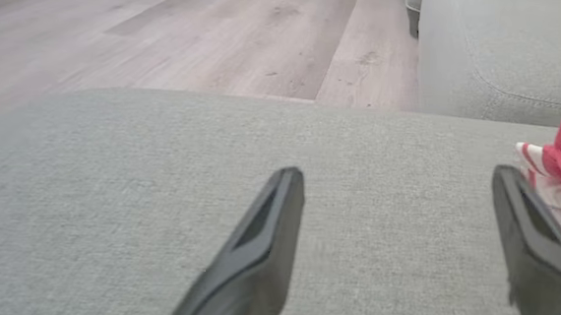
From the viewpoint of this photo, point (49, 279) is 9.3 inches away.
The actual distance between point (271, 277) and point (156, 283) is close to 6.1 inches.
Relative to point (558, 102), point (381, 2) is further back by 65.4 inches.
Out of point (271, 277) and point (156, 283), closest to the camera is point (271, 277).
